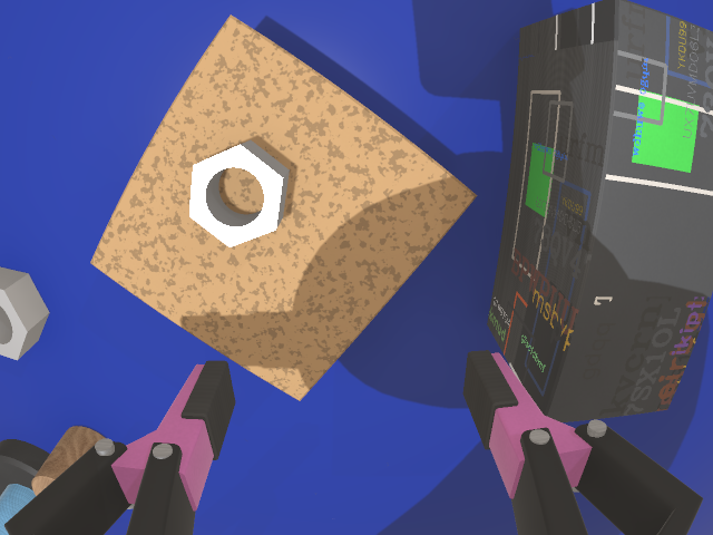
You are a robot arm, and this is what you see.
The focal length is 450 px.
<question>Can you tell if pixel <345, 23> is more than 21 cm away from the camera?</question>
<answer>No</answer>
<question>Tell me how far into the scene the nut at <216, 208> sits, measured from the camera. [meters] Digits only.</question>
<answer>0.125</answer>
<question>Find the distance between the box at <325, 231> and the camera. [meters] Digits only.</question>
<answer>0.136</answer>
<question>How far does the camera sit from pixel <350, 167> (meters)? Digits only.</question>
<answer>0.129</answer>
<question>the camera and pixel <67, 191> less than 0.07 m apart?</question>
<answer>No</answer>
